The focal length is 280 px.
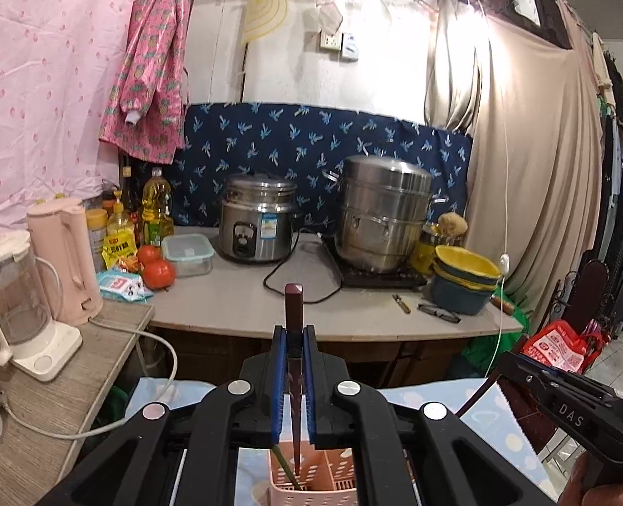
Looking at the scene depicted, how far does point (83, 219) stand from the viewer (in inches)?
13.86

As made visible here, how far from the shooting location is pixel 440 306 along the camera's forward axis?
2.507ft

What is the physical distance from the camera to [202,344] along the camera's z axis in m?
0.70

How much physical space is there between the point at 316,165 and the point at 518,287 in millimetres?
1159

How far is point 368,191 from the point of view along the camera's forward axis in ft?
2.41

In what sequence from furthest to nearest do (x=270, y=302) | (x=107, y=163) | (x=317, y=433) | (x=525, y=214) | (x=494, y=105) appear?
1. (x=525, y=214)
2. (x=494, y=105)
3. (x=107, y=163)
4. (x=270, y=302)
5. (x=317, y=433)

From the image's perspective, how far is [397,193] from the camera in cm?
71.4

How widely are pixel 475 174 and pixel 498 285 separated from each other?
0.54 meters

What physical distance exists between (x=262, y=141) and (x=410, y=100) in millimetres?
701

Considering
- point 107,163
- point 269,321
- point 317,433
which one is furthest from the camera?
point 107,163

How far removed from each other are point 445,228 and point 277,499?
95.2 centimetres

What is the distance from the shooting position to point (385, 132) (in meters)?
1.01

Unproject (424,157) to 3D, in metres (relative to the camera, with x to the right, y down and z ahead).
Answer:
(0.468, -0.395, 1.042)

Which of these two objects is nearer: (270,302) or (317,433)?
(317,433)

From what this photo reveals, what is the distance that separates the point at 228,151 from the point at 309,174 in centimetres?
32.7

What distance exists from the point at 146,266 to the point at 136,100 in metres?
0.54

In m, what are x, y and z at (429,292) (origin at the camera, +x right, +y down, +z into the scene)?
(0.377, 0.123, 0.833)

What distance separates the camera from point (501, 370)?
17.3cm

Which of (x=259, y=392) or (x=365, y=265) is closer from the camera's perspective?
(x=259, y=392)

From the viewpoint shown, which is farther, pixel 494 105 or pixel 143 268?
pixel 494 105

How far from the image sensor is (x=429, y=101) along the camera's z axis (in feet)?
3.50

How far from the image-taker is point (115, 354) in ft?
1.25

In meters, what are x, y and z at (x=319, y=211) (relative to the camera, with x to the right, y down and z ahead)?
(0.034, -0.171, 1.148)
